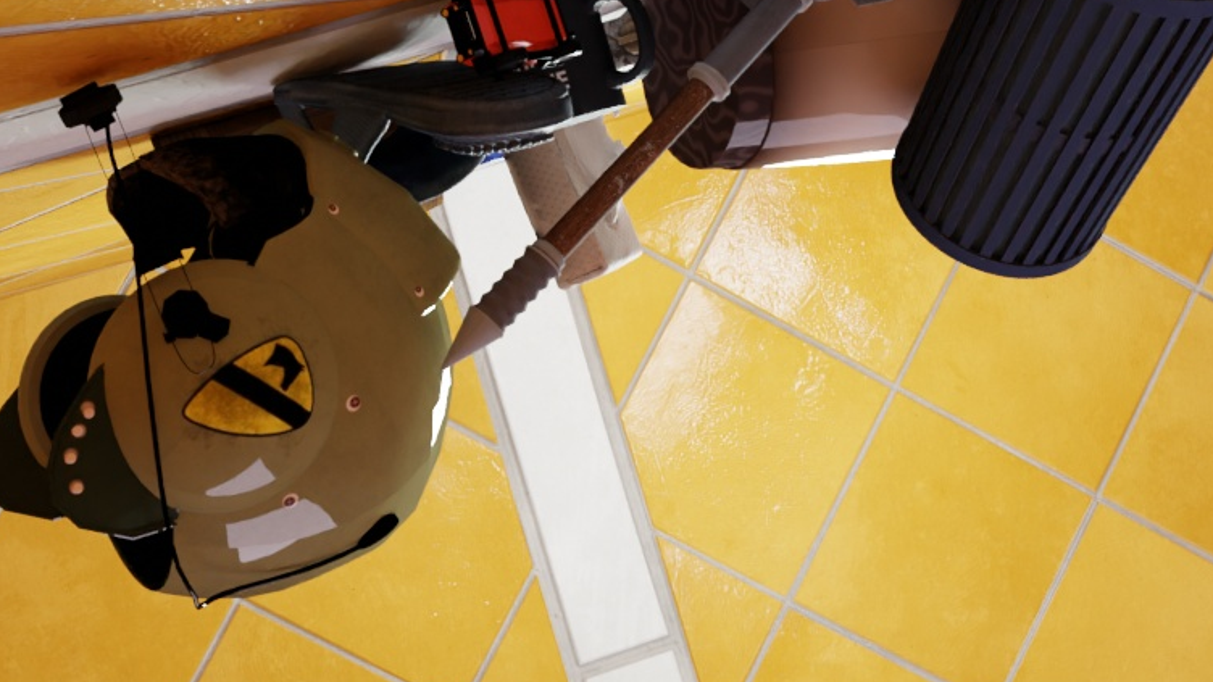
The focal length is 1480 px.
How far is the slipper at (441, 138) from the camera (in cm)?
85.6
